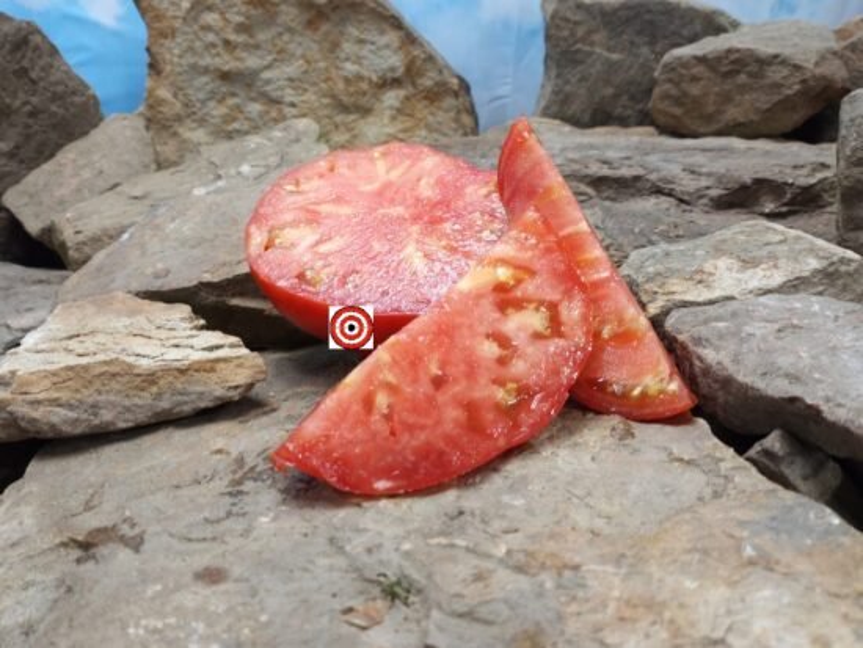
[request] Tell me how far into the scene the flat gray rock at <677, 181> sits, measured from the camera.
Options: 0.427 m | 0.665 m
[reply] 0.665 m
